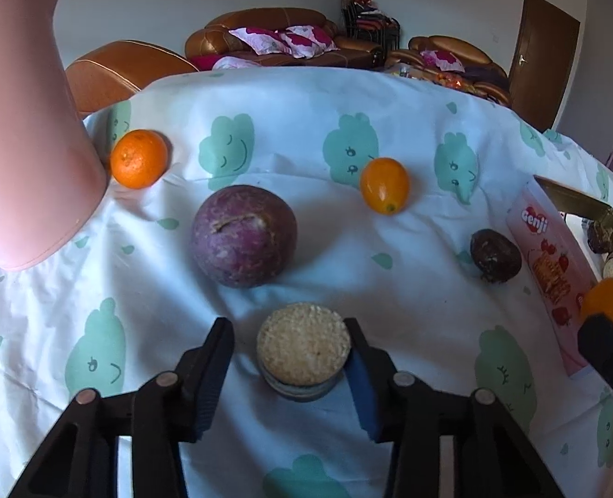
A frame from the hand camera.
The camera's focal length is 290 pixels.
Looking through the camera, the small round cake @ column 303, row 350 is about 10 cm away.
From where the picture was taken, the counter @ column 321, row 91 is about 20 cm away.
The photo places the dark wrinkled fruit @ column 496, row 255 at a depth of 14 cm.
The real-world distance between the small round cake @ column 303, row 350 and the oval orange fruit @ column 384, row 184 is approximately 12 cm.
